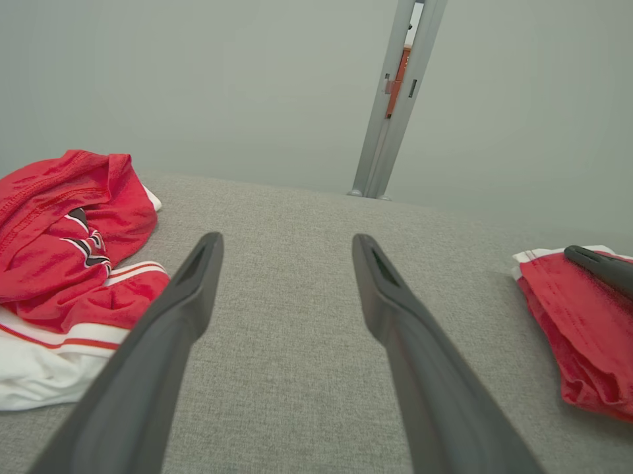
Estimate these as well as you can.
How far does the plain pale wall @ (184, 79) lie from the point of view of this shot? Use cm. It's 62.4 centimeters away.
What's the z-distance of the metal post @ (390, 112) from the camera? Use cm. The camera is 69.0 centimeters from the metal post @ (390, 112).
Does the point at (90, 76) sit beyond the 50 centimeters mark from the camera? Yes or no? Yes
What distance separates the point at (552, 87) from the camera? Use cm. Depth: 66.6 centimeters.
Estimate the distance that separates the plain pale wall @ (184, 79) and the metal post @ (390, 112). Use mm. I'd say 432 millimeters.
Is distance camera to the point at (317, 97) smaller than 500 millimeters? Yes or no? No
